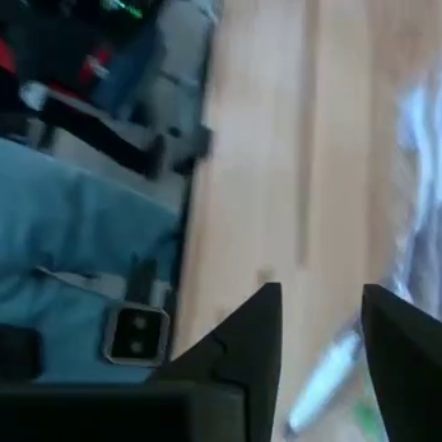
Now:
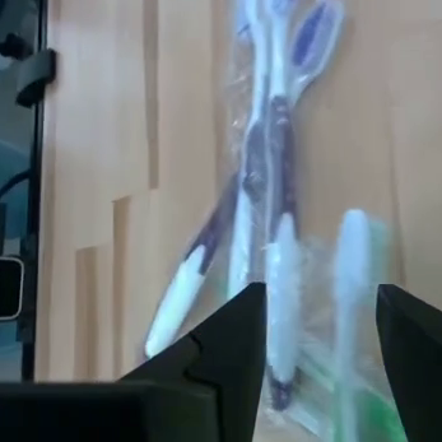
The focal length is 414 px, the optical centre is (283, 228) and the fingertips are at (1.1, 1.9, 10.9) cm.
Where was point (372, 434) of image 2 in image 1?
out of view
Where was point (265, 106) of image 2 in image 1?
[432, 211]
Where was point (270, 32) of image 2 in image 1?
[436, 141]
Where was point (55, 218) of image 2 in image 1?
[198, 277]
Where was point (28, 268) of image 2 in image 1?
[170, 319]
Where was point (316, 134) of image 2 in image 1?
out of view
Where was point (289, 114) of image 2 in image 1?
out of view
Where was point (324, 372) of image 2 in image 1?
out of view
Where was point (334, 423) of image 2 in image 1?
out of view
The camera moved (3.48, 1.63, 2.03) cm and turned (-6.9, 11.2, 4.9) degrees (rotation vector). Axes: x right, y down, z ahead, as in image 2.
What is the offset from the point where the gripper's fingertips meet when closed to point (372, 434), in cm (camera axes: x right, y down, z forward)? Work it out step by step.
In image 1: out of view, so can't triangulate
Depth by eye ≈ 13.6 cm
Right of the camera = (x - centre x) × depth / focal length = (372 - 283) × 13.6 / 414 = 2.9 cm
Down from the camera = (y - centre y) × depth / focal length = (434 - 228) × 13.6 / 414 = 6.8 cm
Offset = (right, down, depth) - fingertips = (2.9, 6.8, 13.6) - (1.1, 1.9, 10.9) = (1.8, 4.9, 2.7) cm
Between the fingers? no
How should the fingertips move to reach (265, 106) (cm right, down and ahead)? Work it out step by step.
In image 1: (432, 211)
Lens distortion: small
Without the rotation = (432, 211) rotated by (6.9, -11.2, -4.9) degrees = (343, 154)
Shift in x = 343 - 265 = 78 px
Pixels from centre = 343 - 283 = 60 px
Depth = (focal length × move right - pixels from centre × move ahead) / shift = (414 × 3.48 - 60 × 2.03) / 78 = (1440.72 - 121.8) / 78 = 1318.92 / 78 = 16.9 cm
Right of the camera = (x - centre x) × depth / focal length = (265 - 283) × 16.9 / 414 = -0.7 cm
Down from the camera = (y - centre y) × depth / focal length = (106 - 228) × 16.9 / 414 = -5.0 cm
Offset = (right, down, depth) - fingertips = (-0.7, -5.0, 16.9) - (1.1, 1.9, 10.9) = (-1.8, -6.9, 6.0) cm
Between the fingers? no
